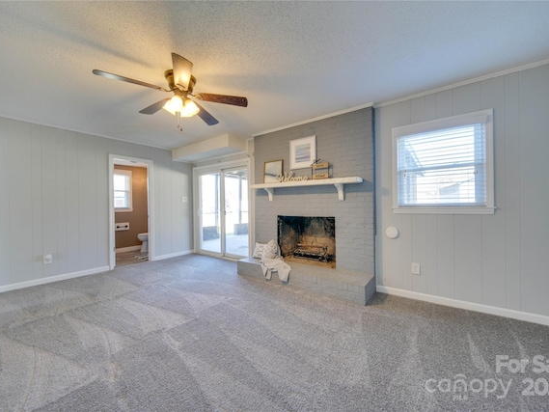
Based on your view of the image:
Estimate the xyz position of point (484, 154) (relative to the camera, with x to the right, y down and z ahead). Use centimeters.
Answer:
(224, -54, 229)

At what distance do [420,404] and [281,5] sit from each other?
105 inches

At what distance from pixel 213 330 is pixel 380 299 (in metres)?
1.97

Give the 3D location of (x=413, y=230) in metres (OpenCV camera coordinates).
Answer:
(1.73, 0.30, 2.72)

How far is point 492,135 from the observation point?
224 centimetres

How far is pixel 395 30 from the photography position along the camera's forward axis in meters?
1.67

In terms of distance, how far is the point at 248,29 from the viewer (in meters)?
1.70

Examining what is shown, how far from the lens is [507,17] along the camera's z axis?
1526 mm

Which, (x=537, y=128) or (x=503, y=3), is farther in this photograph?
(x=537, y=128)

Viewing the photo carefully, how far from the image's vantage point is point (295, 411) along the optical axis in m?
1.32

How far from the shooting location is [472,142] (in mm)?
2353

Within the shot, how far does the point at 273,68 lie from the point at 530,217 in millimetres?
2890

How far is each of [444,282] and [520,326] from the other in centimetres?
67

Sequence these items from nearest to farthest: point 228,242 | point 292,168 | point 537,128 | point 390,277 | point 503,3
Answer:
1. point 503,3
2. point 537,128
3. point 390,277
4. point 292,168
5. point 228,242

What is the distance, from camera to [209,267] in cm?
434

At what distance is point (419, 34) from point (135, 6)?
202 centimetres

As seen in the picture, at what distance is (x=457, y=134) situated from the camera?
243 centimetres

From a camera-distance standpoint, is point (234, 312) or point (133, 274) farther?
point (133, 274)

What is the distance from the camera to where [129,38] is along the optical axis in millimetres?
1799

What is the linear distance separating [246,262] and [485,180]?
3290mm

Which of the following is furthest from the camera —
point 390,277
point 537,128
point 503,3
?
point 390,277

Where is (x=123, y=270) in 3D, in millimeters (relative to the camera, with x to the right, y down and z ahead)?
(-2728, 1174, 4306)

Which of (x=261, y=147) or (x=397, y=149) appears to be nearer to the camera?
(x=397, y=149)
